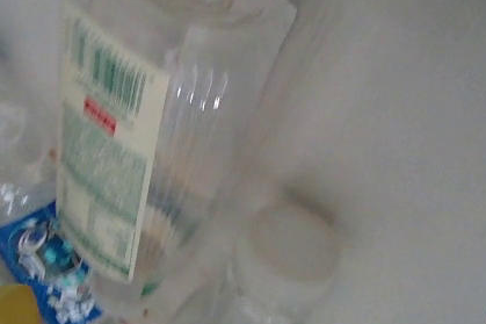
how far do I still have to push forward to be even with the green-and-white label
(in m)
0.05 metres
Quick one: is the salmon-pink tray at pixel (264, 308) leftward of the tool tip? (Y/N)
Not in this picture
